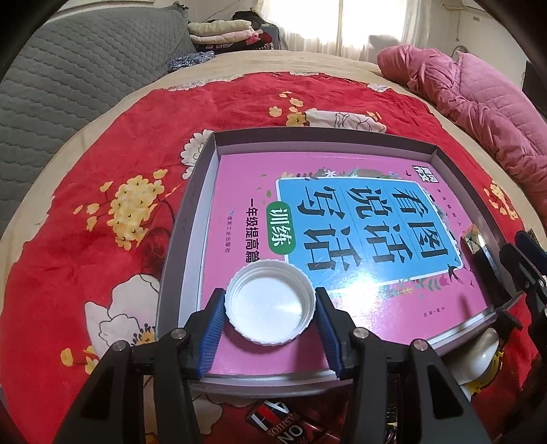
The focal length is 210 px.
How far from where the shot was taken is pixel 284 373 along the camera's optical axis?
0.10m

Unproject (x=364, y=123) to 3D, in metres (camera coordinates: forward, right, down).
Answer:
(0.266, 0.144, -0.179)

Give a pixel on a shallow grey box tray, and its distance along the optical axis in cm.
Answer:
[191, 219], 14.8 cm

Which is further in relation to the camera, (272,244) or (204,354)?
(272,244)

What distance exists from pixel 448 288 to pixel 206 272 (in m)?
0.19

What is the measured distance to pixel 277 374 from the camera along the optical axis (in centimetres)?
10.0

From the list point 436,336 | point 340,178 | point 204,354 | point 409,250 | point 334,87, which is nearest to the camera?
point 204,354

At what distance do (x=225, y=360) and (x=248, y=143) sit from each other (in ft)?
0.68

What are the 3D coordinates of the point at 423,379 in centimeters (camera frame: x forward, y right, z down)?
(4.4, 5.0, 4.7)

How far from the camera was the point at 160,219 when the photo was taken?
0.537 feet

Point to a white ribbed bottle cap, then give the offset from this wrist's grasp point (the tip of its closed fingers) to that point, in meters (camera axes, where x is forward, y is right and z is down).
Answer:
(270, 307), offset (-0.017, 0.000, 0.004)

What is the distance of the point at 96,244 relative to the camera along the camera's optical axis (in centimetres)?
15.4

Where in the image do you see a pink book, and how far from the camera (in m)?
(342,178), 0.196 m

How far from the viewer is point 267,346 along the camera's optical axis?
110mm

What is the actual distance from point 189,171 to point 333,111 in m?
0.25

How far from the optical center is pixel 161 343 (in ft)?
0.22

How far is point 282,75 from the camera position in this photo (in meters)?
0.45

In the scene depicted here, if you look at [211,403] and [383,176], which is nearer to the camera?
[211,403]

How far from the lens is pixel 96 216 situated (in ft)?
0.54

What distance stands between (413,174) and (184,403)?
0.29 meters
